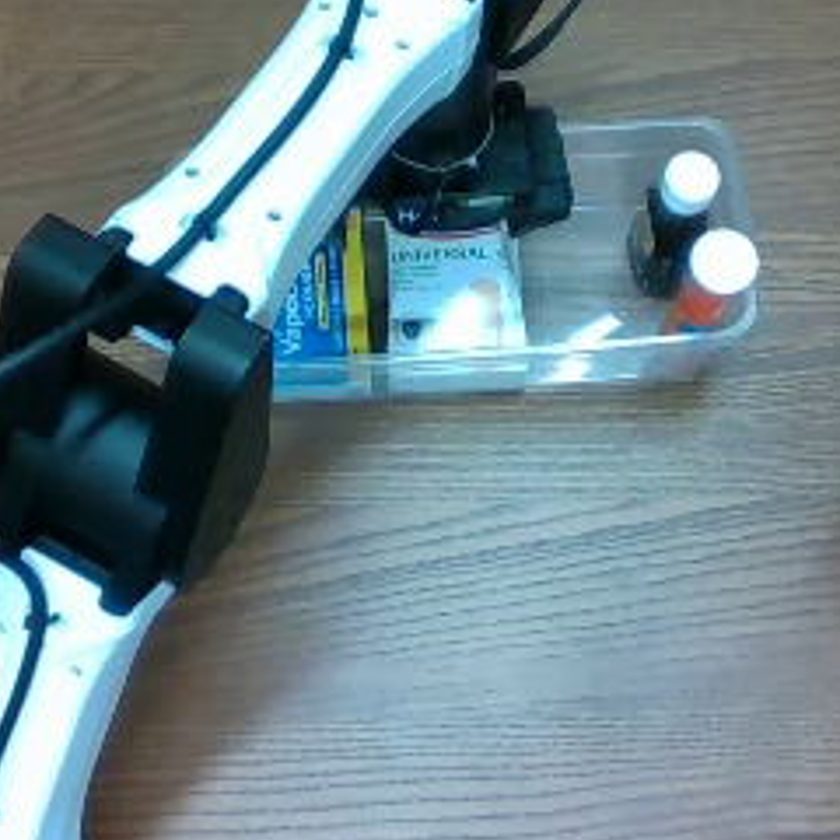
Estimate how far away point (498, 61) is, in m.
0.68
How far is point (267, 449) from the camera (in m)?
0.59
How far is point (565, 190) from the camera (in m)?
0.81
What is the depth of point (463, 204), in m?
0.79
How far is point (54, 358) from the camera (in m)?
0.54
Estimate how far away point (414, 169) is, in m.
0.77
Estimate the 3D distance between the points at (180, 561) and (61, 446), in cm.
5.8
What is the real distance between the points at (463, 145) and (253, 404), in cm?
25.6
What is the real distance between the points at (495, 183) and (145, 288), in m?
0.29
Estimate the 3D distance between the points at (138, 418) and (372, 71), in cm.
15.2
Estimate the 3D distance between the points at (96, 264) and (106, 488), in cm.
8.3
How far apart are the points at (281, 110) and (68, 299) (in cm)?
10.6
